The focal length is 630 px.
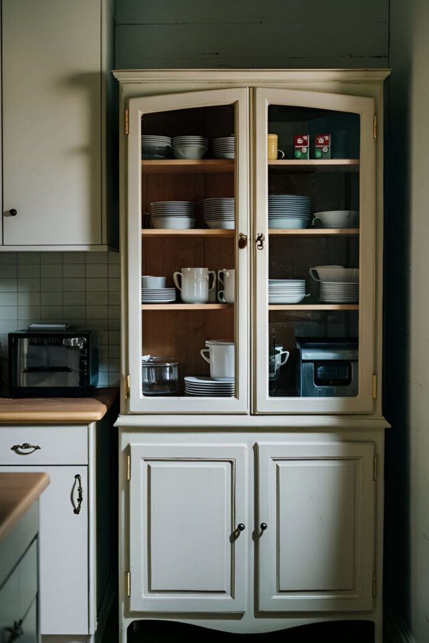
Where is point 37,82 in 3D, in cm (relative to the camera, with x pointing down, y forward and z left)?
(-88, 232, 65)

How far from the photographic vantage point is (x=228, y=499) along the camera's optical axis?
2.21 m

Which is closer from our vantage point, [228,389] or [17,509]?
[17,509]

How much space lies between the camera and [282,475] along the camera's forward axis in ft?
7.21

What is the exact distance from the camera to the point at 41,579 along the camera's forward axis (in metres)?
2.17

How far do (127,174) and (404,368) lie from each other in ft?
4.04

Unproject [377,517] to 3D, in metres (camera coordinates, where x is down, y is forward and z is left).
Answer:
(0.68, 2.20, -0.57)

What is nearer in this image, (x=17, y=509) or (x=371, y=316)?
(x=17, y=509)

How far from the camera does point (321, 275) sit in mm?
2234

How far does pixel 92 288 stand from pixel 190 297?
0.60 m

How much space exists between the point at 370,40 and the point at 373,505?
6.11 feet

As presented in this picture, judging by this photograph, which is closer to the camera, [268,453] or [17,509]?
[17,509]

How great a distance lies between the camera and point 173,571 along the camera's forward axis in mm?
2206

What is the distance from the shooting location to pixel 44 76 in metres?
2.32

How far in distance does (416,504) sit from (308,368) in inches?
23.6

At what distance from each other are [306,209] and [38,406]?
1.18m

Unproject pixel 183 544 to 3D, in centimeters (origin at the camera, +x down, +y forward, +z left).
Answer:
(78, 221, 11)

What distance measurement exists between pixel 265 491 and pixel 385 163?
1.40 metres

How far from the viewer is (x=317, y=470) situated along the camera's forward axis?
86.3 inches

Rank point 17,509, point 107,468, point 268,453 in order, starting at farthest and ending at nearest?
point 107,468
point 268,453
point 17,509

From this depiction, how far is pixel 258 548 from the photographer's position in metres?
2.21

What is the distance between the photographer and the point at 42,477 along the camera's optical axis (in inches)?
55.9

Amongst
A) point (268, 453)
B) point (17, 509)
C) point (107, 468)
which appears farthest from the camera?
point (107, 468)
